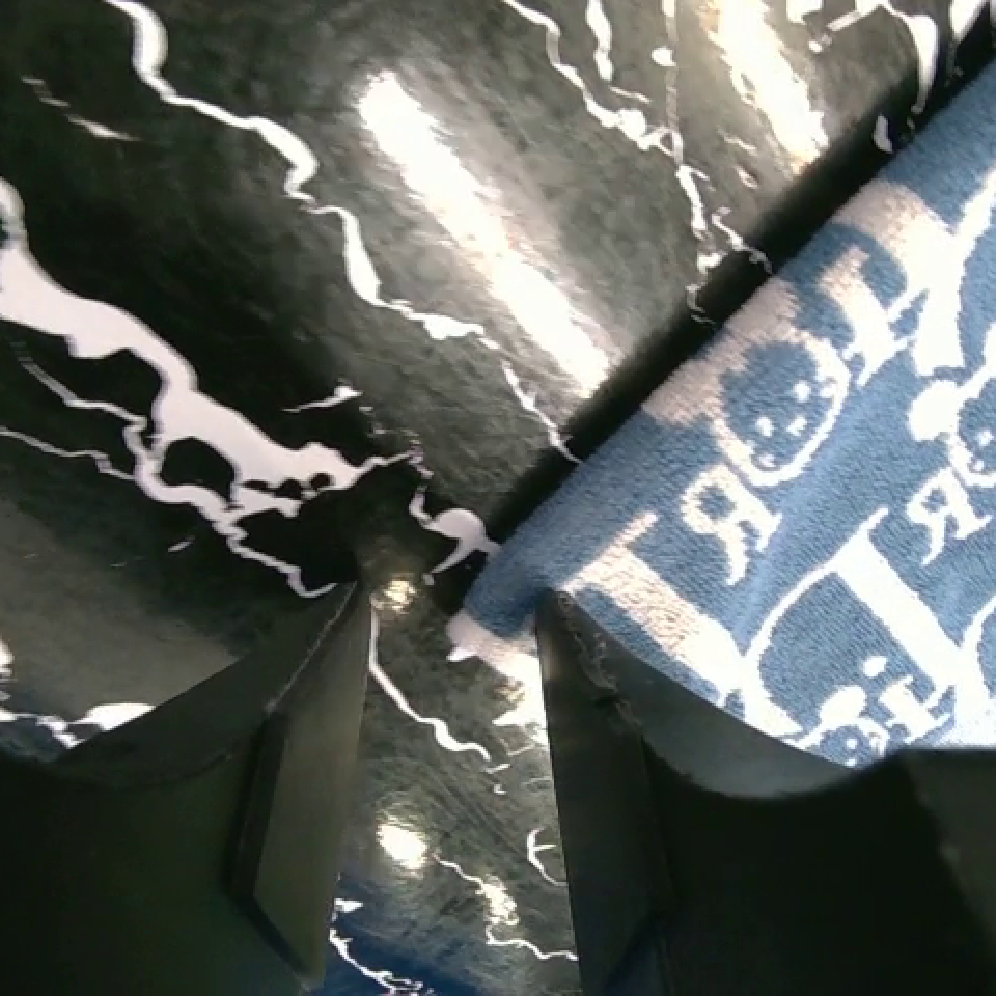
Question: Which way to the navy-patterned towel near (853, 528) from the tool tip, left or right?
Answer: right

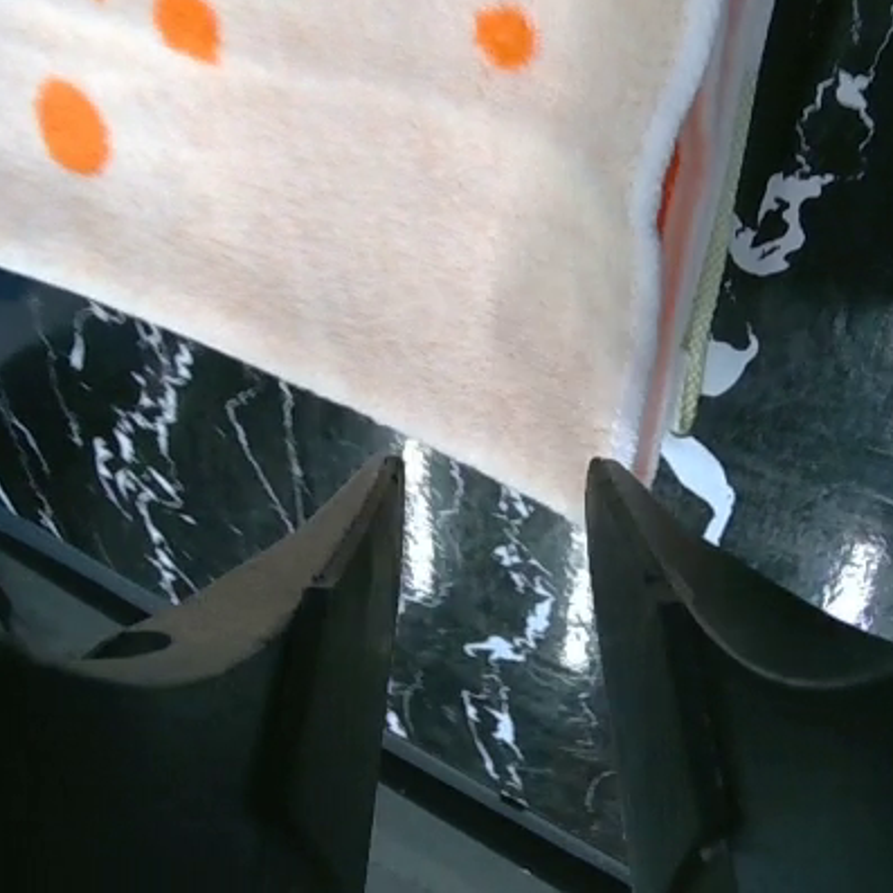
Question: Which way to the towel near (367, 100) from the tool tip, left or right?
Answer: left

